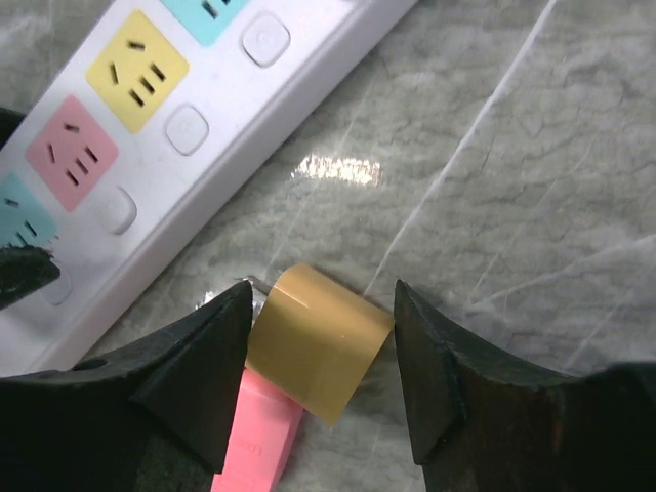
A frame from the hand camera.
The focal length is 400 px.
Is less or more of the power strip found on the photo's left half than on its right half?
more
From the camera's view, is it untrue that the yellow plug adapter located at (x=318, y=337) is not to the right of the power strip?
yes
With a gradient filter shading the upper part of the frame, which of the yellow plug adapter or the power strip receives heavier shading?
the power strip
